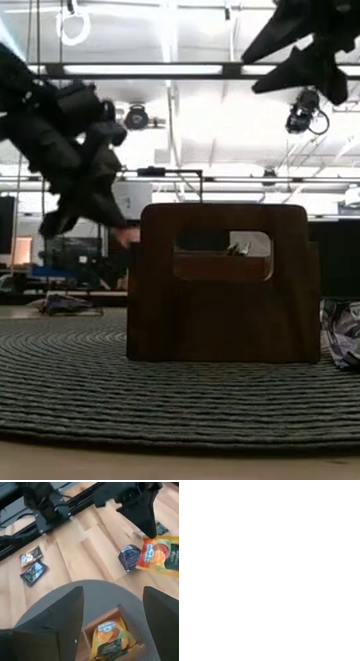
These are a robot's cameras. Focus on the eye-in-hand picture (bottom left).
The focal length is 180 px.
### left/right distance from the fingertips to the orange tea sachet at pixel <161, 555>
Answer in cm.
9.6 centimetres right

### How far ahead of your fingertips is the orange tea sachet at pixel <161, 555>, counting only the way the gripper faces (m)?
around 0.191 metres

